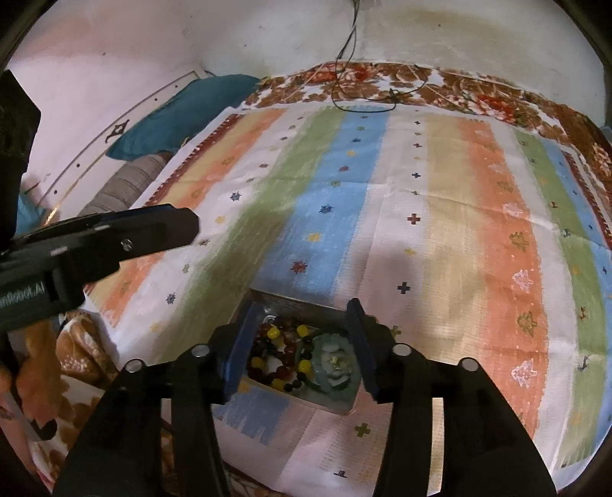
Need depth of the spot at pixel (472,311) from the camera. Tell me briefly.
About 0.226 metres.

Need depth of the spot at pixel (161,215) from the camera. Tell me briefly.
About 0.089 metres.

Need depth of the spot at pixel (323,397) from the camera. Tell me briefly.
About 0.214 metres.

Need depth of the spot at pixel (281,337) from the camera. Tell me briefly.
About 0.258 metres.

Need depth of the spot at pixel (457,128) from the camera. Tell me briefly.
About 0.459 metres.

Need depth of the spot at pixel (335,354) from the camera. Tell me briefly.
About 0.240 metres.

